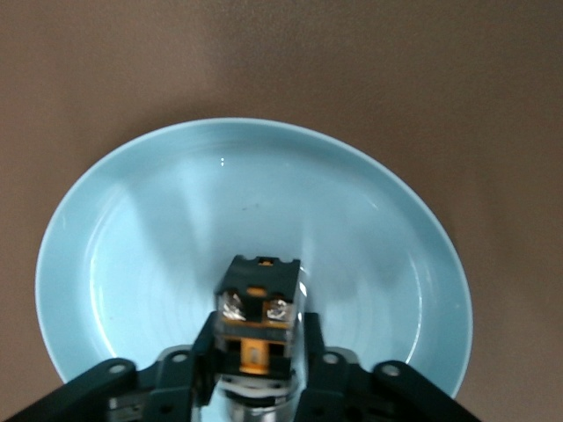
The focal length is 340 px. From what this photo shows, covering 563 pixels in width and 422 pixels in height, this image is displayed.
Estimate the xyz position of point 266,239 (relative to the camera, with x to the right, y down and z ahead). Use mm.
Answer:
(-8, 11, 147)

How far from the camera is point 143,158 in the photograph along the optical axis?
131mm

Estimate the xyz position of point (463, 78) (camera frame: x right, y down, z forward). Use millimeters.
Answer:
(66, -50, 125)

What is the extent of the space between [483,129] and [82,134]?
16.3 centimetres

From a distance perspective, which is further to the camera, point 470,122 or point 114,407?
point 470,122

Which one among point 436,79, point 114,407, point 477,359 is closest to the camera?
point 114,407

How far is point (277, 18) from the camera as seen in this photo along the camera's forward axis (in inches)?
4.88

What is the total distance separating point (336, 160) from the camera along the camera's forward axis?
0.127 meters

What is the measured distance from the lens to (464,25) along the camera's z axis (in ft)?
0.393

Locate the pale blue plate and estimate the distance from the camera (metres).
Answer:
[106,229], 0.148 metres

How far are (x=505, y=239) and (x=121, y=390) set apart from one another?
155 millimetres

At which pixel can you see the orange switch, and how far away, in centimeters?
[257,325], 12.5 centimeters

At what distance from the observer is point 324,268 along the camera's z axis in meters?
0.149

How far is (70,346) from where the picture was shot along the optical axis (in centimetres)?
16.1

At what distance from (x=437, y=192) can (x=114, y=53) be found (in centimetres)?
14.0

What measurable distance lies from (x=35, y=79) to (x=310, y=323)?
0.153 metres

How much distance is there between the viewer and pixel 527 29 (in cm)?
11.9

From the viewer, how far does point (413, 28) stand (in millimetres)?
121

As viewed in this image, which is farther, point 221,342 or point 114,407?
point 221,342
